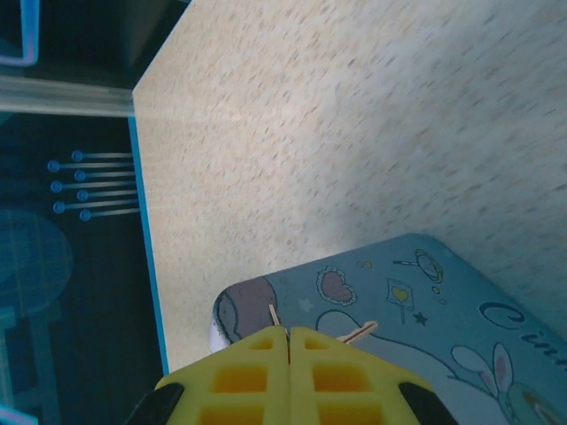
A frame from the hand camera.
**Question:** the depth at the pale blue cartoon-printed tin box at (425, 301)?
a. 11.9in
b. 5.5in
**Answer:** b. 5.5in

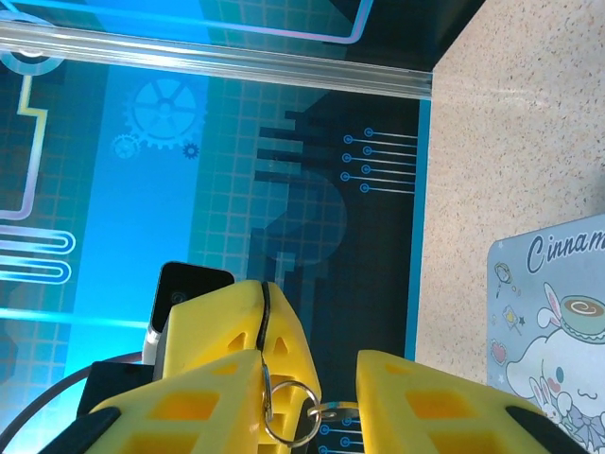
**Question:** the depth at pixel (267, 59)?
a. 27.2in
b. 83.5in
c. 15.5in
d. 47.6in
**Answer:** a. 27.2in

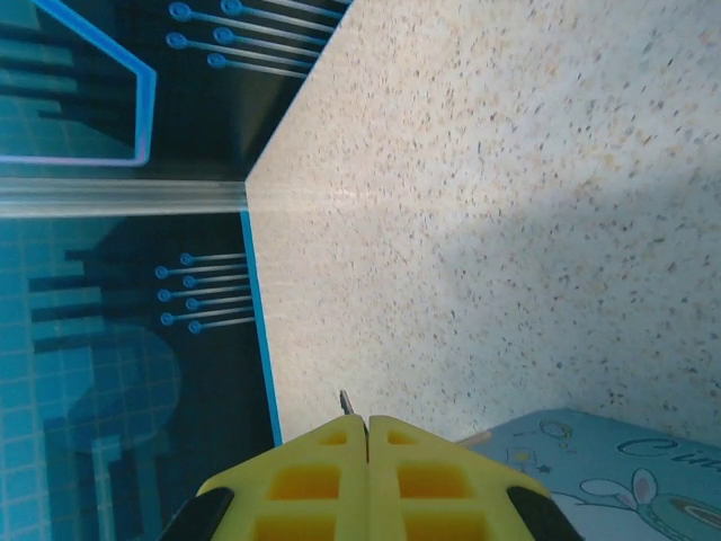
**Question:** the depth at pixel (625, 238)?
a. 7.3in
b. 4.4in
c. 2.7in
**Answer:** a. 7.3in

